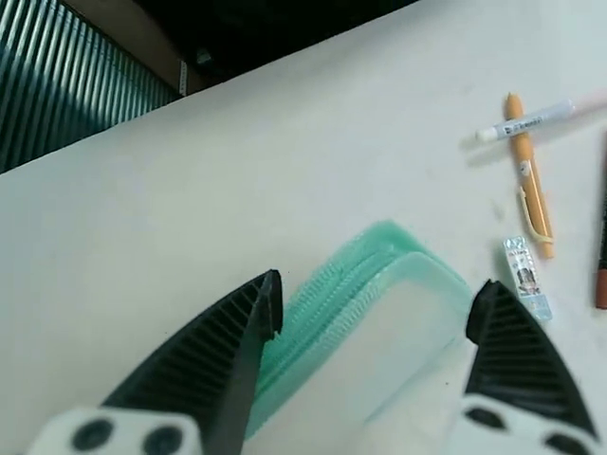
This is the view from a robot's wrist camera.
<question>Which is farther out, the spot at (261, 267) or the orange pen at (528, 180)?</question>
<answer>spot at (261, 267)</answer>
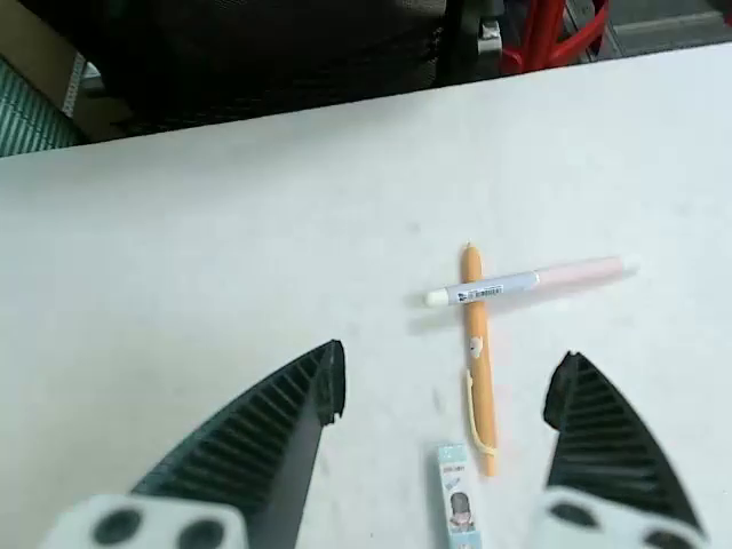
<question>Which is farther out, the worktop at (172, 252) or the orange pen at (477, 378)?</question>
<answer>worktop</answer>
